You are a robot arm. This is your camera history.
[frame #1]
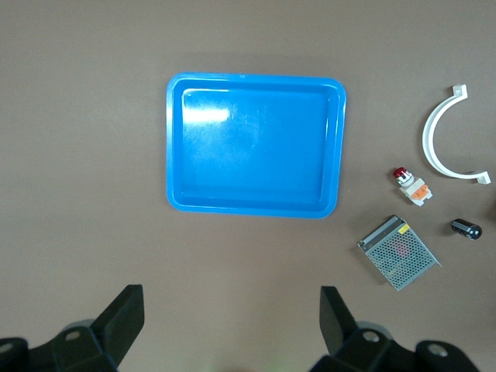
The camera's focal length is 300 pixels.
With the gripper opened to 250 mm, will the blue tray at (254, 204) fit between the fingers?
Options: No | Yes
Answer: No
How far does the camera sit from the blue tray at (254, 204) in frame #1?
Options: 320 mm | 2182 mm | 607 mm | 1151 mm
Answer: 607 mm
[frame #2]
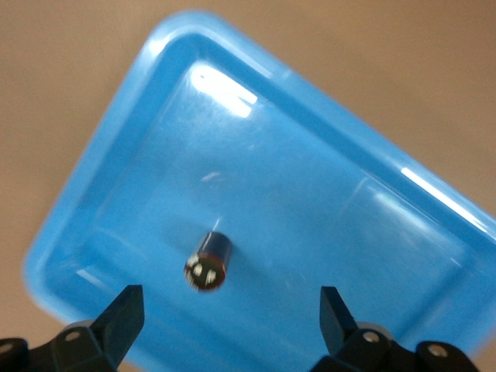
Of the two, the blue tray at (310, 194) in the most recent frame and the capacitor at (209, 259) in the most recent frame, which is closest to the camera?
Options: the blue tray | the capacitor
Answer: the capacitor
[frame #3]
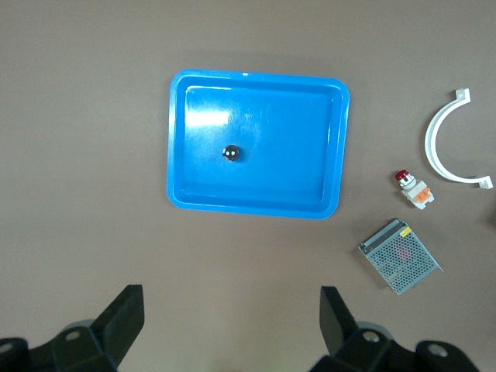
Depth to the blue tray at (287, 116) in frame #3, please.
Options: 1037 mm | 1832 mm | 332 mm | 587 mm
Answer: 587 mm
